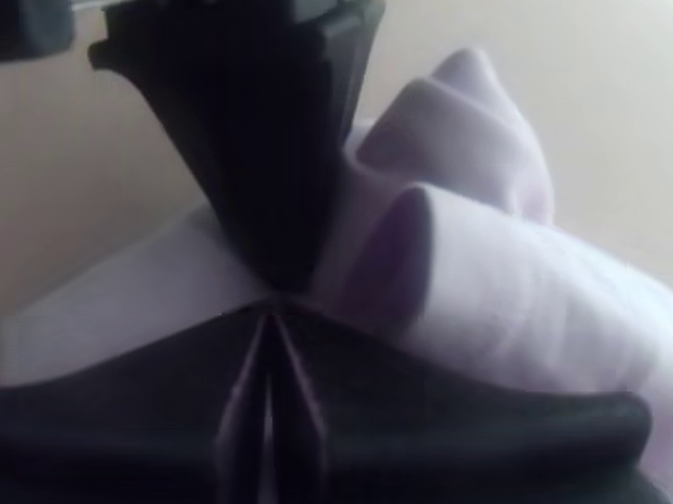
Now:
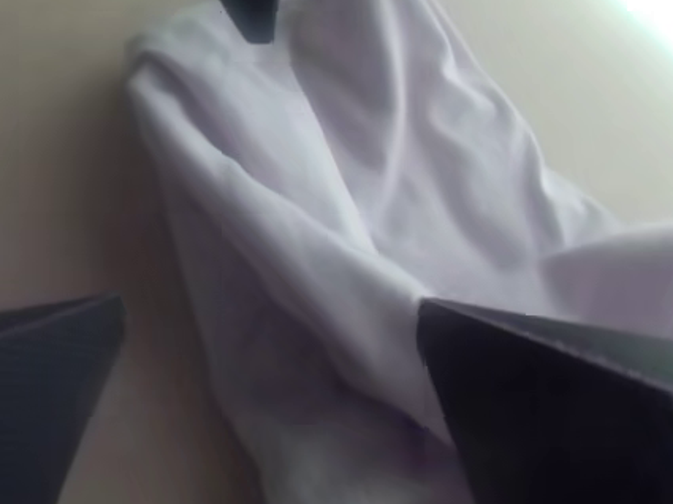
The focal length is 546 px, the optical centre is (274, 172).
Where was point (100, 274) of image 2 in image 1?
hidden
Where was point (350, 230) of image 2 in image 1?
out of view
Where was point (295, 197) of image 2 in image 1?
hidden
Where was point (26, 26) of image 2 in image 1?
out of view
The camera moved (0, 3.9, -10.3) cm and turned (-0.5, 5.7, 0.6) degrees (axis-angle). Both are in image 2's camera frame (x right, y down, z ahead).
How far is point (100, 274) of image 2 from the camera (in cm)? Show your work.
Same point in image 1: hidden, so can't triangulate
Depth ≈ 22.5 cm
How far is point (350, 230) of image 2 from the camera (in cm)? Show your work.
Same point in image 1: out of view, so can't triangulate
Depth ≈ 17.6 cm
